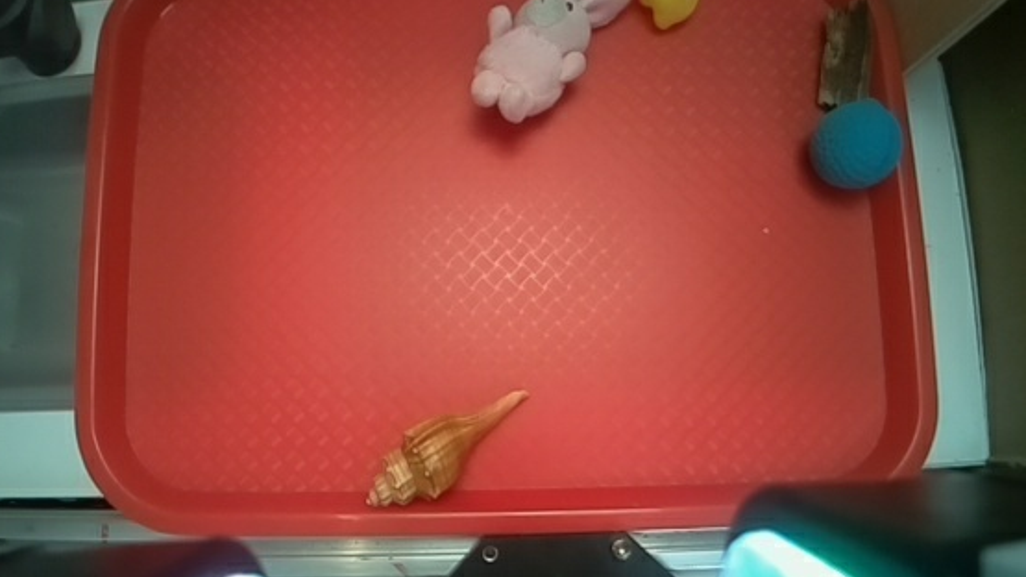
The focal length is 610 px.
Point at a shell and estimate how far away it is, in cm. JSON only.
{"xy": [424, 466], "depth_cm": 25.8}
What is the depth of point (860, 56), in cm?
29.6
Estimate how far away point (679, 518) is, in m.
0.272
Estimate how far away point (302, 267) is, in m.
0.295
